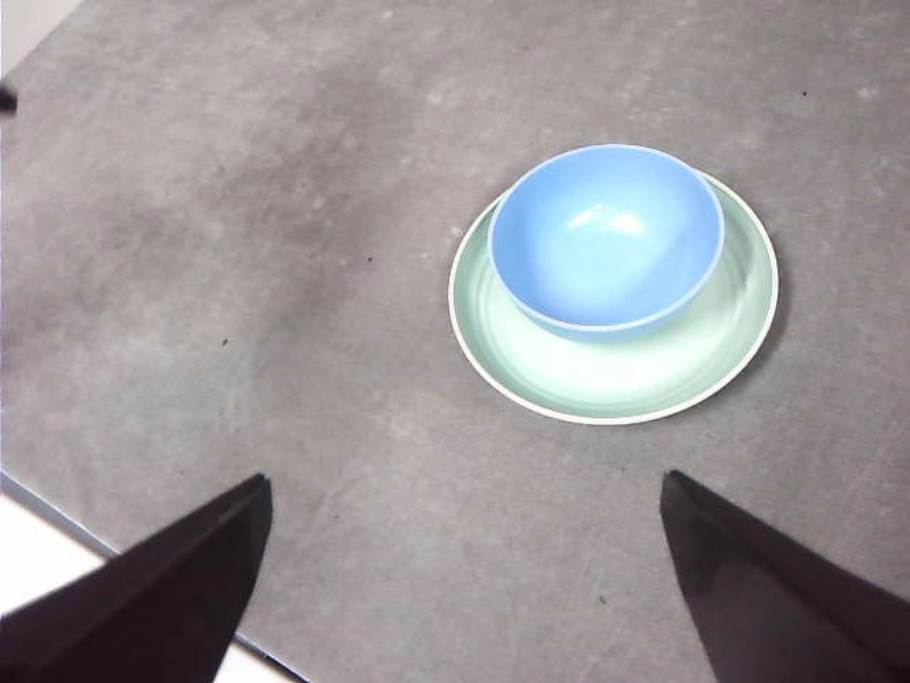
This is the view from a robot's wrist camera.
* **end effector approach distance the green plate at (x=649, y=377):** 9.8 inches
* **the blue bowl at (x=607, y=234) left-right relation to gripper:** right
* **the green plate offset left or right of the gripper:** right by 4.3 inches
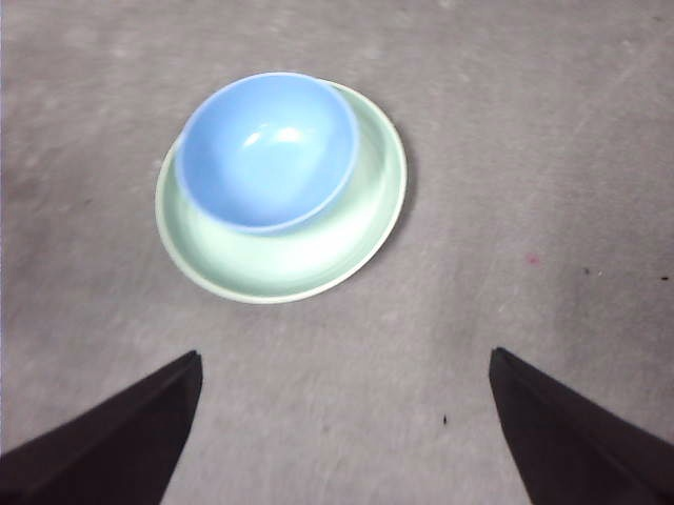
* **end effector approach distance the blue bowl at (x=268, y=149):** 12.5 inches
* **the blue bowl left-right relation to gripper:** left
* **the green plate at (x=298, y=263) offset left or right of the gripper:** left by 1.5 inches
